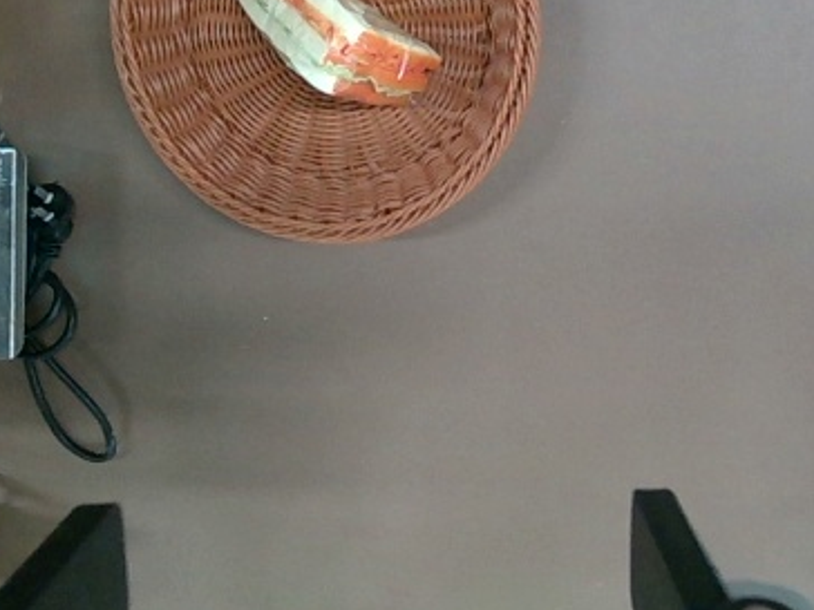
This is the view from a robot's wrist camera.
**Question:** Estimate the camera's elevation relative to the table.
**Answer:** It's 25.5 inches up.

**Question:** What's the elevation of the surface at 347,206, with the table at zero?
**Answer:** It's 1.5 inches up.

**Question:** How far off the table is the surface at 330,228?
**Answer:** Its height is 2.1 inches.

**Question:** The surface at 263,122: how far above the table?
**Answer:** It's 0.7 inches up.

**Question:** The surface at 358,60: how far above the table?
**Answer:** It's 4.9 inches up.

